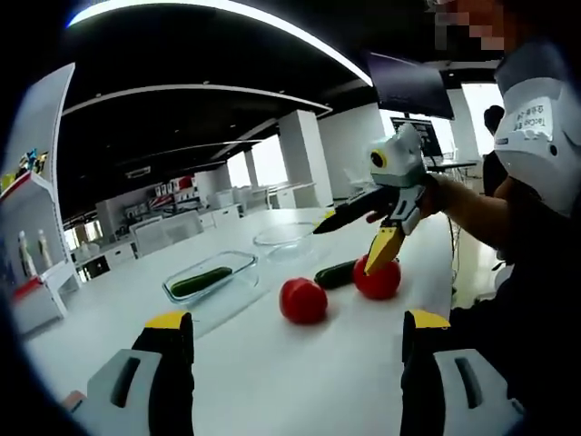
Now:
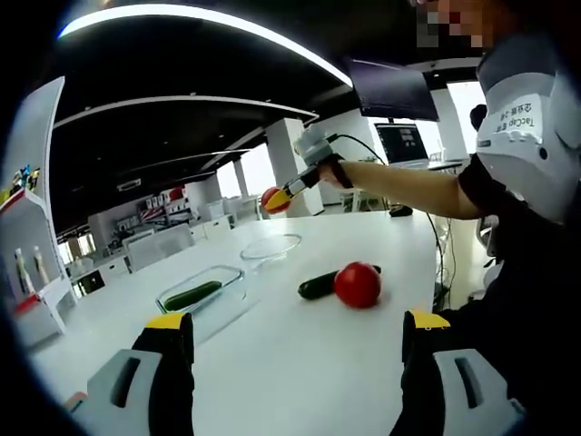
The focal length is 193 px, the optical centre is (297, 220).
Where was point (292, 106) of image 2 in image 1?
[306, 99]
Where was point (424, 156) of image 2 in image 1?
[438, 153]
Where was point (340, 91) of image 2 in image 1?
[355, 85]
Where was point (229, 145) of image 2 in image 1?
[240, 135]
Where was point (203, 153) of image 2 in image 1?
[214, 143]
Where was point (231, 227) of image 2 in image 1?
[241, 216]
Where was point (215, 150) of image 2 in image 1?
[226, 140]
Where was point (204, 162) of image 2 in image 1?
[215, 151]
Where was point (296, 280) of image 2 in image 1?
[310, 268]
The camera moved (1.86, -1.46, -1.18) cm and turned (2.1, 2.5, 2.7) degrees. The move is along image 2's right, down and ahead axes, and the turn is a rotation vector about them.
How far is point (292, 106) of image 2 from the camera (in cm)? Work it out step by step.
Same point in image 1: (306, 99)
Lens distortion: too large to triangulate
Depth: about 392.6 cm
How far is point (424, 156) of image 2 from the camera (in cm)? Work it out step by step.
Same point in image 1: (438, 153)
Lens distortion: too large to triangulate
Depth: about 88.1 cm
